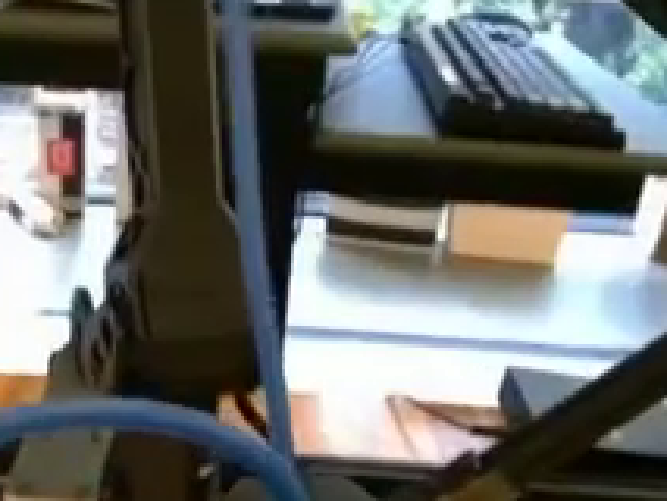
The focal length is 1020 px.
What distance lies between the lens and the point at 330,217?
10.444 ft

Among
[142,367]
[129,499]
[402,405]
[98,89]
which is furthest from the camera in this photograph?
[98,89]

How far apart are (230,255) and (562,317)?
2457 millimetres

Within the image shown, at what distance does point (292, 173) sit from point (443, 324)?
185.4 cm

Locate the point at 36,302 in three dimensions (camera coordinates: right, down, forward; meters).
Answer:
(-0.790, 0.135, 2.607)

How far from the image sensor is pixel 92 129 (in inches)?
124.19

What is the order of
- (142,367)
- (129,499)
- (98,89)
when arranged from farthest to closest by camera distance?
1. (98,89)
2. (129,499)
3. (142,367)

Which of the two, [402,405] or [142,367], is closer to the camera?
[142,367]

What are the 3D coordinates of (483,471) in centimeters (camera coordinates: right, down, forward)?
(7.6, 11.5, 53.3)

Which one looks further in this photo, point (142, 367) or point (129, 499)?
point (129, 499)

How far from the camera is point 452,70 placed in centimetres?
101.4

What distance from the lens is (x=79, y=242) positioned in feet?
9.948

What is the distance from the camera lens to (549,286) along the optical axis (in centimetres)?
303.6

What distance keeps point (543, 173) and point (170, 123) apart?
485 millimetres

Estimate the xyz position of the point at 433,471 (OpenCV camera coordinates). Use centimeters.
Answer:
(5.7, 12.9, 59.8)

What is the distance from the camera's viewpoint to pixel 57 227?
10.180 ft

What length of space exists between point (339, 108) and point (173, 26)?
492mm

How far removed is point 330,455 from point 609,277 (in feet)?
8.784

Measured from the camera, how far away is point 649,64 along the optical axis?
330.4 centimetres

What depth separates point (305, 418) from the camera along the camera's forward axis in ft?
2.138

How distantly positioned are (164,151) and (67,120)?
2804 mm

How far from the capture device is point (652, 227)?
335.6 centimetres
